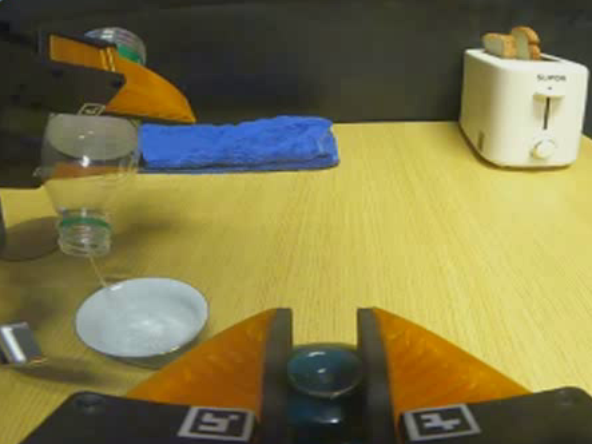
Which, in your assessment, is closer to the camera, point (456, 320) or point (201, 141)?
point (456, 320)

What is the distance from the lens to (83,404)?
7.6 cm

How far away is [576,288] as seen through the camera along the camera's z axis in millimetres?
288

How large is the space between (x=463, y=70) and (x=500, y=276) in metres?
0.45

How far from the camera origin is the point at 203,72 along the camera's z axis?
0.64 meters

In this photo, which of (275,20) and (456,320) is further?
(275,20)

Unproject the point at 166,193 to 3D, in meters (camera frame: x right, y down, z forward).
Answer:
(-0.165, -0.038, 0.526)

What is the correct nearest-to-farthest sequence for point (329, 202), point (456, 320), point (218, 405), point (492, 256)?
point (218, 405) < point (456, 320) < point (492, 256) < point (329, 202)

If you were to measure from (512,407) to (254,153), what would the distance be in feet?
1.77

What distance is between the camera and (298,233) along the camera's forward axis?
1.398 feet

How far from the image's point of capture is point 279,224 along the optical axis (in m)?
0.45

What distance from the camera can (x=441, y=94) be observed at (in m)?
0.65

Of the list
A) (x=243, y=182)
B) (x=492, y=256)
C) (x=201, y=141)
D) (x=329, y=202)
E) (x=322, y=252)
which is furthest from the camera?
(x=201, y=141)

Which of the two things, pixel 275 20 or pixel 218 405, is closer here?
pixel 218 405

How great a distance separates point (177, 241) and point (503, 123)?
41.2 centimetres

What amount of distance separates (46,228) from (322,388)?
45.1 centimetres

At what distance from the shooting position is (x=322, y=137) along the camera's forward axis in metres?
0.64

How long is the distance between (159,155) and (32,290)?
12.43 inches

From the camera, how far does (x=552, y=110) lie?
0.43 metres

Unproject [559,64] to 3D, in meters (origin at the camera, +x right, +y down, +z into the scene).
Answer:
(0.327, -0.209, 0.420)

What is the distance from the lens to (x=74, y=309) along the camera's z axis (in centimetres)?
32.1

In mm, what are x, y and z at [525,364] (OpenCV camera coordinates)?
(144, 111, 234)

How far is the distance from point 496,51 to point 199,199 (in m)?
0.46
